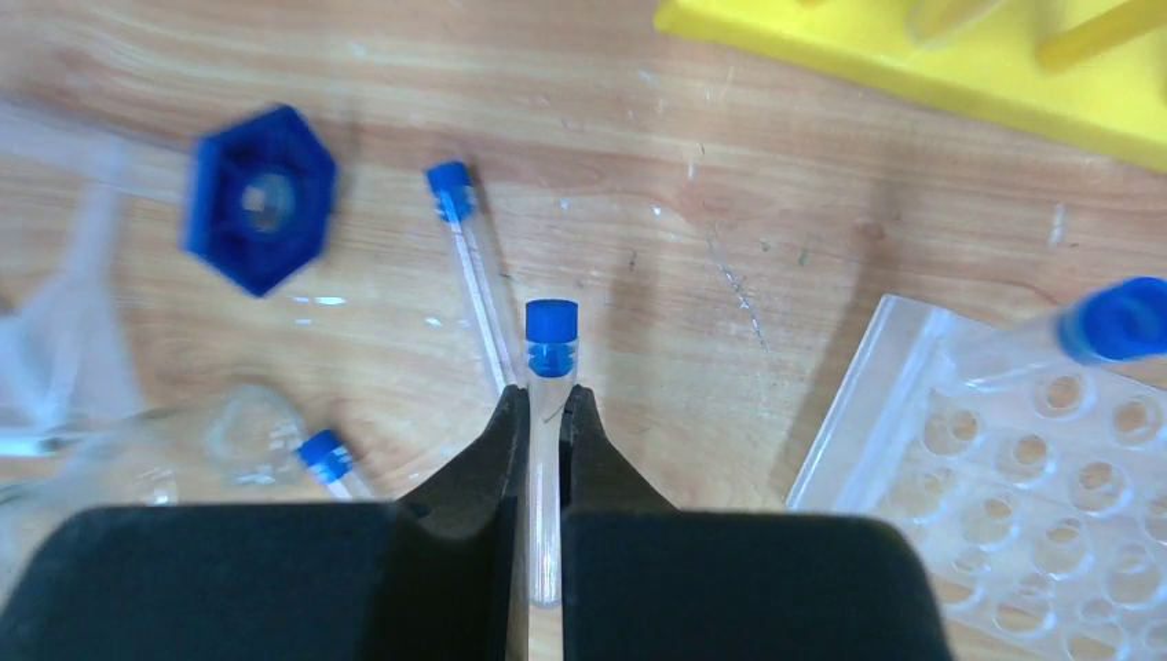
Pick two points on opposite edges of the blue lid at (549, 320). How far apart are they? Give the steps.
Real size ≈ 1.1 cm
Edge pixels: (526, 320), (577, 320)
Apparent size = 577 - 526 = 51 px
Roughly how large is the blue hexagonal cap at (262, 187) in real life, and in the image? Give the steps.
Real size ≈ 5.4 cm
Edge pixels: (251, 293), (271, 108)
Apparent size = √((271 - 251)² + (293 - 108)²) = 186 px
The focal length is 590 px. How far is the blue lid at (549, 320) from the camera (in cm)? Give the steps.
Distance from the camera = focal length · real size / apparent size = 590 · 1.1 / 51 = 12.7 cm
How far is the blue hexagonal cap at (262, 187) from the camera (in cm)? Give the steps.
Distance from the camera = focal length · real size / apparent size = 590 · 5.4 / 186 = 17.1 cm
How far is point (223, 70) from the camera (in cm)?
19.9
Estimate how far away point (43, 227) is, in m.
0.218
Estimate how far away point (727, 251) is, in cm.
18.4
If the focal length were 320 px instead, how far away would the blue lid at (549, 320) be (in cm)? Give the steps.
Distance from the camera = focal length · real size / apparent size = 320 · 1.1 / 51 = 6.9 cm
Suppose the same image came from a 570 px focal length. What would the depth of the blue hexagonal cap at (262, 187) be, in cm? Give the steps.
Distance from the camera = focal length · real size / apparent size = 570 · 5.4 / 186 = 16.5 cm
